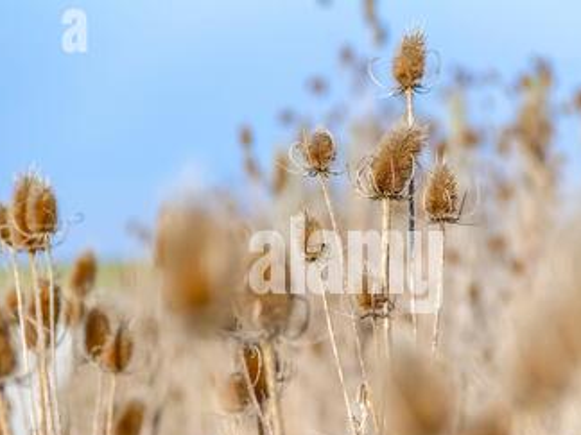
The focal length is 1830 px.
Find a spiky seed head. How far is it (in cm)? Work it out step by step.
Position in the image: (395, 162)
Edges: (379, 197), (413, 126)
Size in the image = √((413 - 379)² + (197 - 126)²) = 79 px
Physical size ≈ 6.5 cm
Depth = focal length · physical size / size in the image = 1830 · 6.5 / 79 = 150.6 cm
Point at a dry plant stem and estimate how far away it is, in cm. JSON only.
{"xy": [43, 400], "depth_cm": 153.0}
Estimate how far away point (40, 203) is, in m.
1.593
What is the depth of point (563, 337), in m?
1.088
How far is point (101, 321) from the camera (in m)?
1.761
